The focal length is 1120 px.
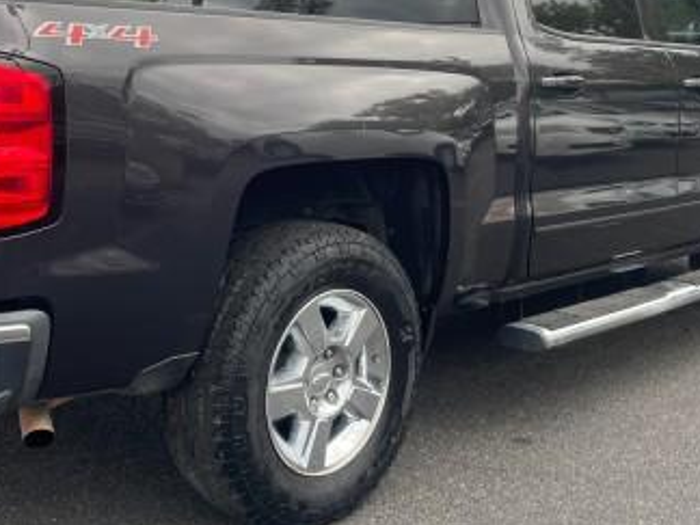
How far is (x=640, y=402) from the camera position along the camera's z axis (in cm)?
436

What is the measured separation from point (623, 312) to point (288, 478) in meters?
1.60

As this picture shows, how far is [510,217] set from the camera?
3.67 m

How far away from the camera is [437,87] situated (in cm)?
335

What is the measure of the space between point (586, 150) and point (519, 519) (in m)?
1.36

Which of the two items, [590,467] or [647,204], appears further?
[647,204]

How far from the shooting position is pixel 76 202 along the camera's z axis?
245cm

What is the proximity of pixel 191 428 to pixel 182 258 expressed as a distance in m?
0.47

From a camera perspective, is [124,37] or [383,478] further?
[383,478]

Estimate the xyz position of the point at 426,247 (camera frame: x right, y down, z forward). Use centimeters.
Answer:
(24, -5, 355)

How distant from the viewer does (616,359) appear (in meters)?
4.94

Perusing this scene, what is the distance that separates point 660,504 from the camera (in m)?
3.42

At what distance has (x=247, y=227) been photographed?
304 cm

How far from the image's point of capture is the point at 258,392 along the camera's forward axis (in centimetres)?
287

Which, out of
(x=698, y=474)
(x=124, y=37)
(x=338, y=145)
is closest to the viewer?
(x=124, y=37)

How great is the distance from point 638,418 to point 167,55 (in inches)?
93.8

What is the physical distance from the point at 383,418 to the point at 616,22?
194cm

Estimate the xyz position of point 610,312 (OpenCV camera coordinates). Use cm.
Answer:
(90, 17, 406)

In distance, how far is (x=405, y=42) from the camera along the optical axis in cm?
328

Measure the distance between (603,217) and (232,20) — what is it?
1857 mm

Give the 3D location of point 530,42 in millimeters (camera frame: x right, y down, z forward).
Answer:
(592, -728, 3742)

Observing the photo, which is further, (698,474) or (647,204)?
(647,204)

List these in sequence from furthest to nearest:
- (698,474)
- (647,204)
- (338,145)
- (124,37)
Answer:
1. (647,204)
2. (698,474)
3. (338,145)
4. (124,37)
